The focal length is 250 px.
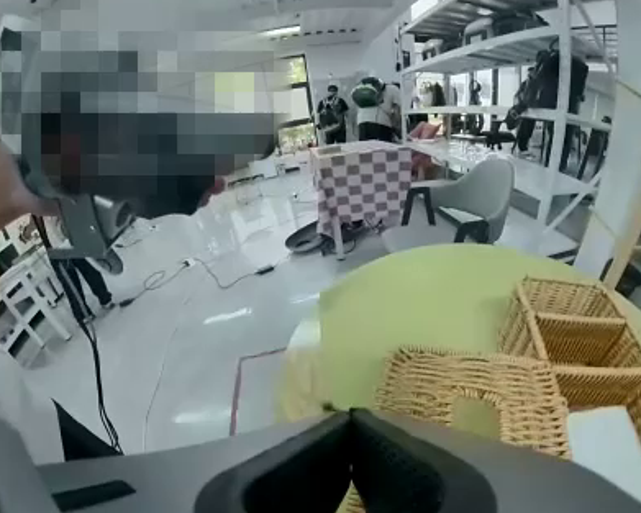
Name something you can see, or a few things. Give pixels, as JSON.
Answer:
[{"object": "lid", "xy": [476, 394]}]

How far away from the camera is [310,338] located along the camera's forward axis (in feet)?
1.08

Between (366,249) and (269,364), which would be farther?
(366,249)

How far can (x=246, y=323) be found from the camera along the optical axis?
1521 mm

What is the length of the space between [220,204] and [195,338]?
3170 millimetres

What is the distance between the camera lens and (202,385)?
117.0 cm

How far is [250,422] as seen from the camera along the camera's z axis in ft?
3.19

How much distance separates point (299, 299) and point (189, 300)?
3.033ft

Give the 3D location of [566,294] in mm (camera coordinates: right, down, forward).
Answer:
(298, 38, 213)

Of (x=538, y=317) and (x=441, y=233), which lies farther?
(x=441, y=233)

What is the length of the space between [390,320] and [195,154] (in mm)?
303

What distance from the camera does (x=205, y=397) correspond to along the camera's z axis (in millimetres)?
1109

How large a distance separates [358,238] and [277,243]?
775 millimetres

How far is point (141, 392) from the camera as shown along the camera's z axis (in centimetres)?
118.7

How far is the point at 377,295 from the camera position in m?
0.38

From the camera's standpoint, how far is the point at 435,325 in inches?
12.18

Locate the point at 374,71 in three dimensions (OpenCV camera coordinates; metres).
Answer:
(1.067, -4.143, 4.836)

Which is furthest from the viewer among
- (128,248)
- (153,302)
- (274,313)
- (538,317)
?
(128,248)
